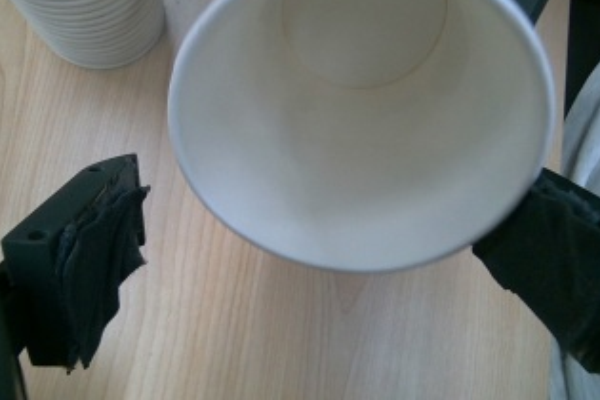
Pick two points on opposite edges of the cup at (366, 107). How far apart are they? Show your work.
Physical size ≈ 7.4 cm
Opposite edges: (168, 107), (555, 107)
Apparent size = 555 - 168 = 387 px
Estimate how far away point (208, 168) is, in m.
0.102
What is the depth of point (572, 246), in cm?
7.1
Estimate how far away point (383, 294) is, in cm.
23.4
